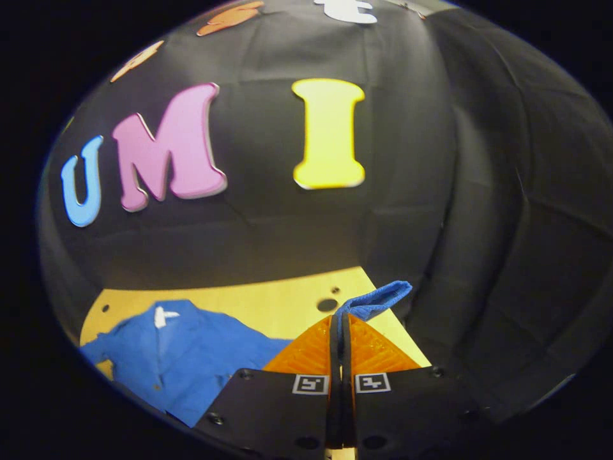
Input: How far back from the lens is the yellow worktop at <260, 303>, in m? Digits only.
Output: 0.513
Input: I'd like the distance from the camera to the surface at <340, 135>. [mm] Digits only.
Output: 418
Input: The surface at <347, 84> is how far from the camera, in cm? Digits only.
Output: 35.4
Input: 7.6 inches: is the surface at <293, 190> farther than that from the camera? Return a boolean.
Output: true
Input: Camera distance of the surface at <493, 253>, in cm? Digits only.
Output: 40.1
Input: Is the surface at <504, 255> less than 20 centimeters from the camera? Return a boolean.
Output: false
